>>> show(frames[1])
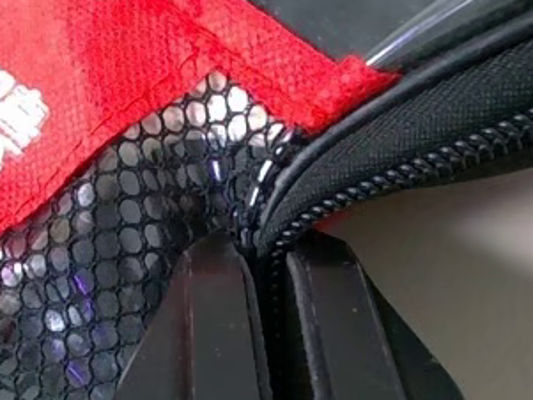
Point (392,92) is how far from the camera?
8.1 centimeters.
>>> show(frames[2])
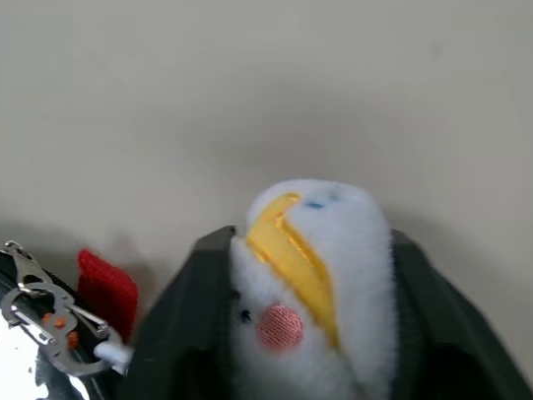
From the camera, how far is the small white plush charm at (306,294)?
7.1 centimeters.
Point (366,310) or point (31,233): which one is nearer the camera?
Point (366,310).
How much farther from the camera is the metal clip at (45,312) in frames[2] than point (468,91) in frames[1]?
3.0 centimeters.
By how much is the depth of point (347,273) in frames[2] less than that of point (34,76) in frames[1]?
3.4 centimeters.
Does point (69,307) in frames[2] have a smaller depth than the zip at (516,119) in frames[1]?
No.
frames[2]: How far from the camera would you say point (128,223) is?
13.7 centimeters.
